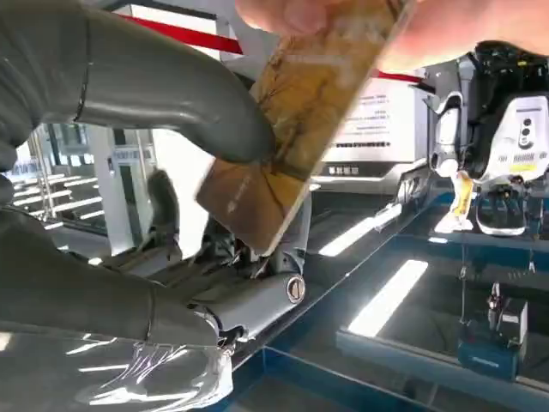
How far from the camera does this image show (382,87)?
23.272 ft

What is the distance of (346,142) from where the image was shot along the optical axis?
7.42m

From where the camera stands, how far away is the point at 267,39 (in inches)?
49.36

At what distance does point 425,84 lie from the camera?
3.18 meters

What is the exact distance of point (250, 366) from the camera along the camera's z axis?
92.52 inches

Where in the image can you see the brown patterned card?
[292,129]

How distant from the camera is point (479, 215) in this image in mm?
1920

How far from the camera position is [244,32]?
1269 millimetres
